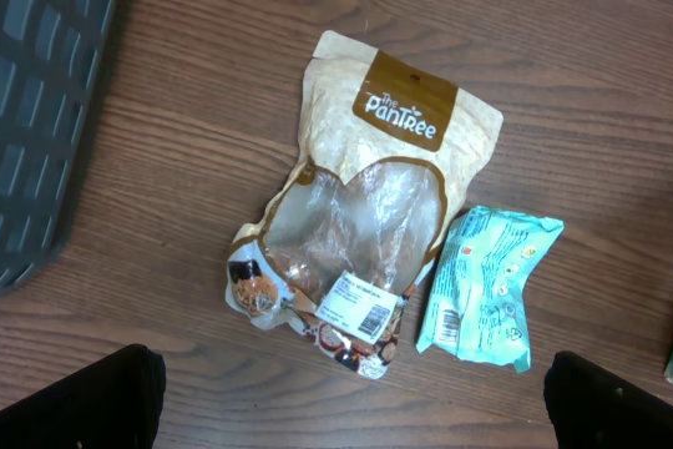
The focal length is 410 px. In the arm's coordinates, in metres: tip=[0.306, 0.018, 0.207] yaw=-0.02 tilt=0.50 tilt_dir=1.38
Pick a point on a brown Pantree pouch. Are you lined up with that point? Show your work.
Brown Pantree pouch: pixel (329, 262)
Going straight down, the gripper lands at: (324, 284)
Gap right in the picture: about 0.004 m
Gap up in the picture: about 0.016 m
Picture right, in the arm's axes = (cos(yaw), sin(yaw)) = (cos(-0.02), sin(-0.02)) = (1.000, -0.020)
Picture up, in the arm's axes = (-sin(yaw), cos(yaw)) = (0.020, 1.000)
Move = gap right * picture right + gap up * picture up = 0.004 * (1.000, -0.020) + 0.016 * (0.020, 1.000) = (0.004, 0.016) m
Goal = tip + move = (0.306, 0.018) + (0.004, 0.016) = (0.310, 0.034) m
Distance to move = sqrt(0.004^2 + 0.016^2) = 0.016 m
Lined up (within 0.02 m)? 0.016 < 0.02, so yes
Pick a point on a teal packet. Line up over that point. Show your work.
Teal packet: pixel (501, 241)
Going straight down, the gripper lands at: (324, 284)
Gap right in the picture: about 0.124 m
Gap up in the picture: about 0.031 m
Picture right, in the arm's axes = (cos(yaw), sin(yaw)) = (cos(-0.02), sin(-0.02)) = (1.000, -0.020)
Picture up, in the arm's axes = (-sin(yaw), cos(yaw)) = (0.020, 1.000)
Move = gap right * picture right + gap up * picture up = 0.124 * (1.000, -0.020) + 0.031 * (0.020, 1.000) = (0.125, 0.029) m
Goal = tip + move = (0.306, 0.018) + (0.125, 0.029) = (0.431, 0.047) m
Distance to move = sqrt(0.125^2 + 0.029^2) = 0.128 m
Lined up before the move (within 0.02 m)? 0.128 >= 0.02, so no
